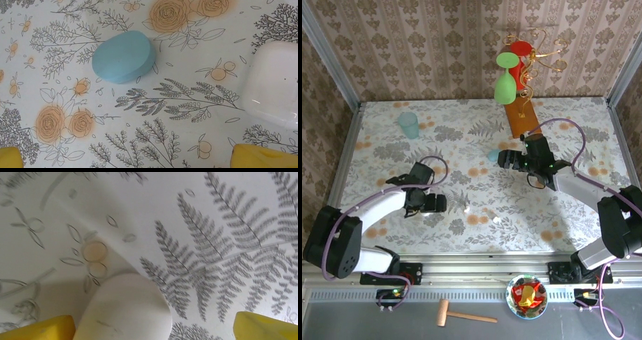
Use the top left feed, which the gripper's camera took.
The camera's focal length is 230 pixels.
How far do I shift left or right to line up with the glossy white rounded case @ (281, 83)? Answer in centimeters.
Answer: 10.6 cm to the right.
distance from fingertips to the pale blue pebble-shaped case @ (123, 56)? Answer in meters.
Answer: 0.118 m, roughly.
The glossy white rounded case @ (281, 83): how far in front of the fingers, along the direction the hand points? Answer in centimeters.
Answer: About 6.3 cm, forward only.
